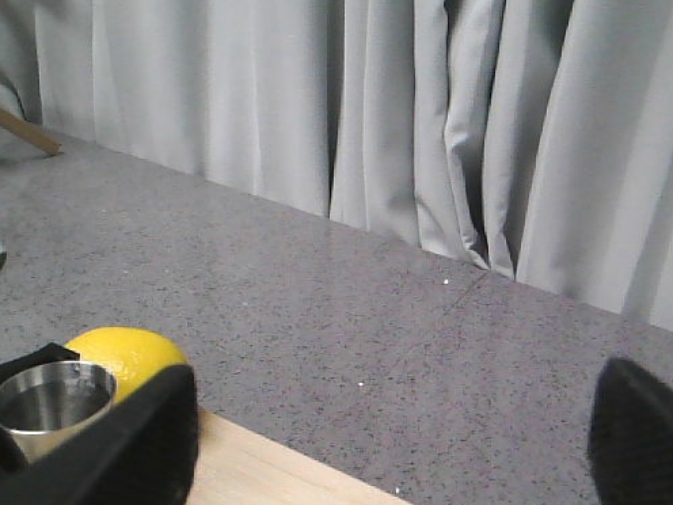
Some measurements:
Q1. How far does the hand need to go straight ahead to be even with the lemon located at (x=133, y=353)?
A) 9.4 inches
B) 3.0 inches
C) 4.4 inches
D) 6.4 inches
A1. A

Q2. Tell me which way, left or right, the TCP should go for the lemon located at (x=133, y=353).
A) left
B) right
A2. A

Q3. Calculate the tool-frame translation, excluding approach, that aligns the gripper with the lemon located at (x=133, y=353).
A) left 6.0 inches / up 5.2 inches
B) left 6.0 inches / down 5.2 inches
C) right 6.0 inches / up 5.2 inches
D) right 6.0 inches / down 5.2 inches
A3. B

